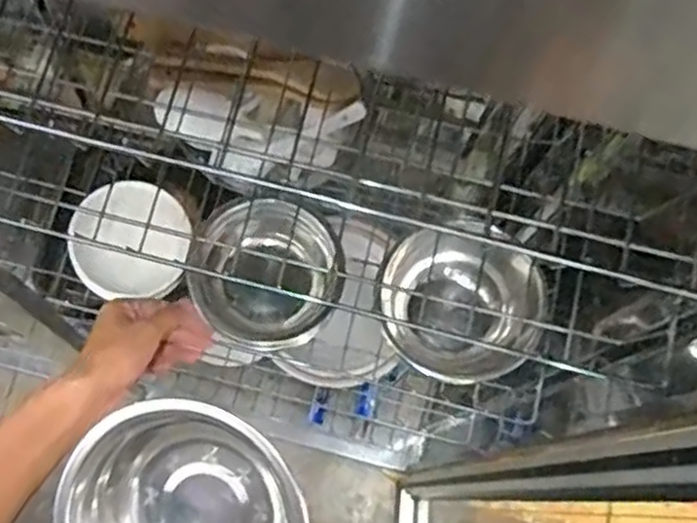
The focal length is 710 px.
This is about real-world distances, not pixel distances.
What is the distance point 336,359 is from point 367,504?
0.748 metres

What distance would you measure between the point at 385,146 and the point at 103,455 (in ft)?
1.569

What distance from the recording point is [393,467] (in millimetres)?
1287

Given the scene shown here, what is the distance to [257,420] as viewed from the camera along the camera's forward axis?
4.152 feet

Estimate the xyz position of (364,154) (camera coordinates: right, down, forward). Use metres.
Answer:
(0.016, -0.114, 0.782)

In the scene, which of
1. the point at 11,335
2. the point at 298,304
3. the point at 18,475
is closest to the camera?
the point at 18,475

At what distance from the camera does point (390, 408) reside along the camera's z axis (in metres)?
1.264

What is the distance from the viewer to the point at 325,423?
1244 millimetres

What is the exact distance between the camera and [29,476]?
495 millimetres

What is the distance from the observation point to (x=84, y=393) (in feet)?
1.756

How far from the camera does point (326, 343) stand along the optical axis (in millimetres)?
777

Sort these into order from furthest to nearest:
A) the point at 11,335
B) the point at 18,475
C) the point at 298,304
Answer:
the point at 11,335, the point at 298,304, the point at 18,475

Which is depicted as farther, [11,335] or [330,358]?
[11,335]

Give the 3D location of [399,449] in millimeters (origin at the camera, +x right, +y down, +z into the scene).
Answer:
(92, 344, 1290)

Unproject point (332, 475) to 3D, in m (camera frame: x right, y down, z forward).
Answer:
(-0.033, 0.434, 1.416)

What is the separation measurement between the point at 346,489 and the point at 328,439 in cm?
21.1

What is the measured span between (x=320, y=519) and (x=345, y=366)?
748 millimetres

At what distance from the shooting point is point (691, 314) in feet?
1.662

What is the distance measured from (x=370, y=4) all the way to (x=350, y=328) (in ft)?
1.106

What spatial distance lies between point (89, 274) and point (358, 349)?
29.5 cm

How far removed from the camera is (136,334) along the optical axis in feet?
1.909

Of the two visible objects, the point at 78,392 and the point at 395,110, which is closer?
the point at 78,392

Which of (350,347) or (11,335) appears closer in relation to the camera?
(350,347)
